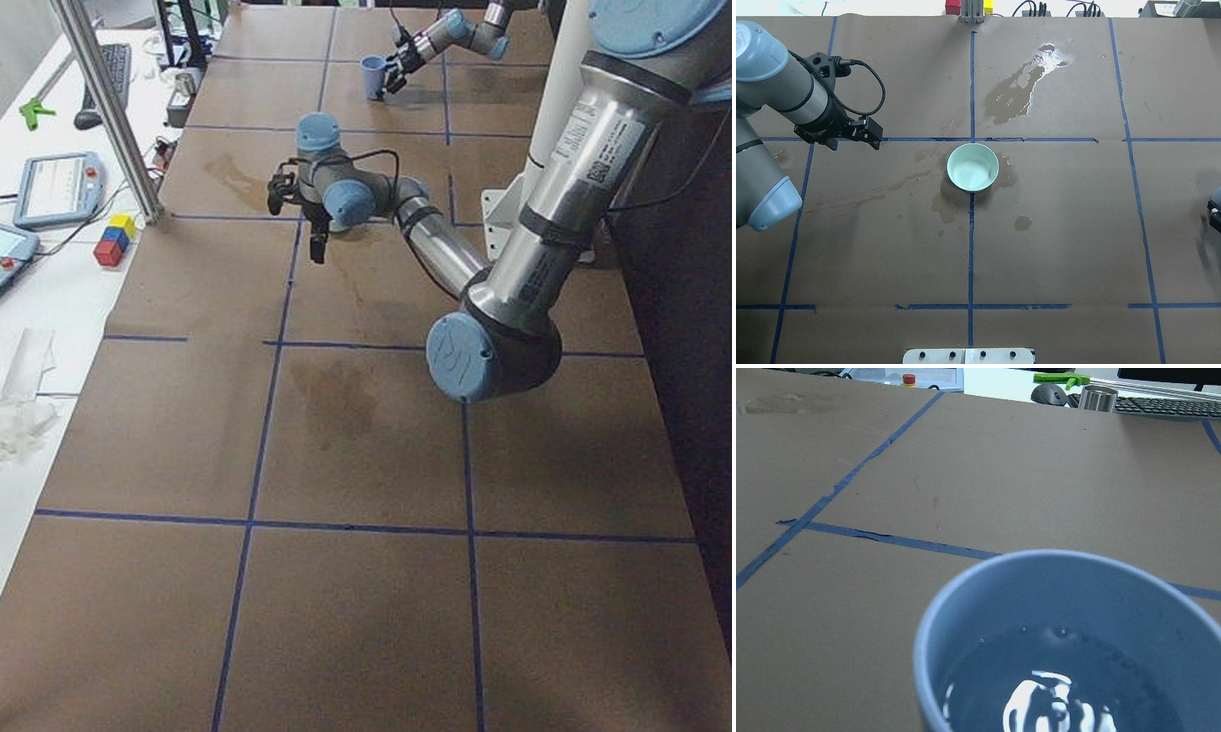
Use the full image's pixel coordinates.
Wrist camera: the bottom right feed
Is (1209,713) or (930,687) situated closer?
(1209,713)

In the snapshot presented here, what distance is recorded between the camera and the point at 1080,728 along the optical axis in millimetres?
162

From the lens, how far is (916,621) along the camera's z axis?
9.35 inches

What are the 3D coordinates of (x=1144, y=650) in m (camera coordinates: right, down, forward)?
(0.057, 0.034, 0.132)

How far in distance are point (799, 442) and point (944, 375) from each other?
648 millimetres

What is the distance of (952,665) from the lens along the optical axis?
168mm

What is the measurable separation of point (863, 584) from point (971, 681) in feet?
0.396

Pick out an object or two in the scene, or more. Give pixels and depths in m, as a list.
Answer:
- cup [1085,661]: 0.157 m

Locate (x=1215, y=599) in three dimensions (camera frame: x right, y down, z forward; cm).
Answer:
(16.6, 3.4, 27.1)

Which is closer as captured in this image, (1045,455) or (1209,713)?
(1209,713)

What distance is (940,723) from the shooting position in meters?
0.142

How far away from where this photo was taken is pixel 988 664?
0.561 feet

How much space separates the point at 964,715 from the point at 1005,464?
1.012ft

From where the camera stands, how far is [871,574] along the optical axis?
0.885 feet

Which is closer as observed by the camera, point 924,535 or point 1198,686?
point 1198,686

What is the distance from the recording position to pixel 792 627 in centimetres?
22.8

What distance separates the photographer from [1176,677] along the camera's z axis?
0.123 meters

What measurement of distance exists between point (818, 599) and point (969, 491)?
177 mm
